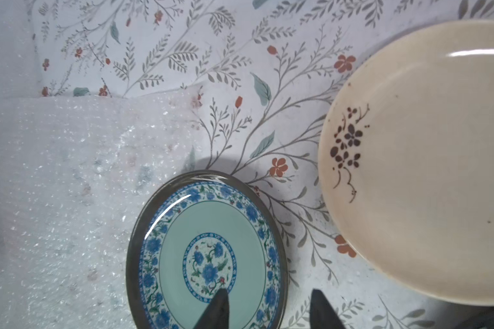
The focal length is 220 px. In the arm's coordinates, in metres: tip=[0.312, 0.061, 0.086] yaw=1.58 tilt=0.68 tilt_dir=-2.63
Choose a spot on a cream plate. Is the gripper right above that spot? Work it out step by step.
Cream plate: pixel (448, 174)
Spot straight below the gripper: (307, 263)
Gap right in the picture ≈ 0.092 m
Gap up in the picture ≈ 0.061 m
Picture right, in the arm's axes = (cos(yaw), sin(yaw)) = (cos(1.58), sin(1.58)) = (-0.009, 1.000)
Picture up, in the arm's axes = (-sin(yaw), cos(yaw)) = (-1.000, -0.009)
Move = gap right × picture right + gap up × picture up = 0.092 × (-0.009, 1.000) + 0.061 × (-1.000, -0.009) = (-0.062, 0.091) m
Target = tip + move = (0.312, 0.061) + (-0.062, 0.091) = (0.250, 0.152) m
Distance to move = √((-0.062)² + 0.091²) = 0.110 m
Lined up (within 0.02 m)? 0.110 ≥ 0.02, so no
